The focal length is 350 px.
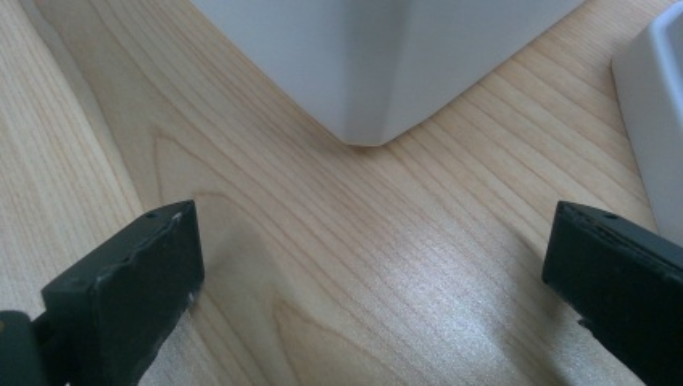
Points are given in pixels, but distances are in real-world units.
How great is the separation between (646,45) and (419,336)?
122 millimetres

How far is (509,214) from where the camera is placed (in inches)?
4.15

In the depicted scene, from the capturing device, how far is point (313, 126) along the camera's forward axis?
0.121 metres

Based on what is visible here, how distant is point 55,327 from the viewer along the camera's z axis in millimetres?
52

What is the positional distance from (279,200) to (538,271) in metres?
0.078

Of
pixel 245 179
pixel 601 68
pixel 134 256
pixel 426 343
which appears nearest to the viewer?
pixel 134 256

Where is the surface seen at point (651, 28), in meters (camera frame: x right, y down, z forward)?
(0.104, -0.055, 0.117)

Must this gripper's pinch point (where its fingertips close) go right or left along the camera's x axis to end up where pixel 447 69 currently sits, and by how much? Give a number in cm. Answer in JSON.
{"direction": "right", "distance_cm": 1.8}

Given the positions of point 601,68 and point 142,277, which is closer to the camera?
point 142,277

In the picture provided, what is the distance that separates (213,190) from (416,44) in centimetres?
7.4

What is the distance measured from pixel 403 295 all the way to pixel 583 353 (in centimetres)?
4.7

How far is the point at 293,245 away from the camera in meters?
0.102

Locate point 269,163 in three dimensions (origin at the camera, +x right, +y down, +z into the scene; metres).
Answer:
(-0.023, -0.010, 0.114)

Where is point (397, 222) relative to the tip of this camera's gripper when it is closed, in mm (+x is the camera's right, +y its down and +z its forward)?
(8, 2, -8)

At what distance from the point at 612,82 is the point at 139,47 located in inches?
7.14

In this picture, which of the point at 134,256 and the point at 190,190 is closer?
the point at 134,256

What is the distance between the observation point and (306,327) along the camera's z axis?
0.301ft

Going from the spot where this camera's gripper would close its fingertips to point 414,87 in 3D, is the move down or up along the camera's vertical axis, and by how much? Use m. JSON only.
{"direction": "up", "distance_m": 0.031}

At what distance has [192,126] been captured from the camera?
0.121 metres

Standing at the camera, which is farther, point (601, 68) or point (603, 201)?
point (601, 68)

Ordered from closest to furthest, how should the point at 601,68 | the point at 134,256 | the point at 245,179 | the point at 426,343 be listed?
the point at 134,256, the point at 426,343, the point at 245,179, the point at 601,68

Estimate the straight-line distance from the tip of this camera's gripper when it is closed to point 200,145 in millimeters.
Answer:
60

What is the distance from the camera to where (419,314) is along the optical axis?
0.305 ft

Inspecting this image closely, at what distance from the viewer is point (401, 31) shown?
0.069 meters

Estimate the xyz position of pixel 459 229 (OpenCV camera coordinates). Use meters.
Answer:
(0.035, 0.011, 0.104)

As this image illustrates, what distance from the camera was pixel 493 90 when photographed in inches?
4.99

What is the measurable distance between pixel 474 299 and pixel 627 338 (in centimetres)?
3.5
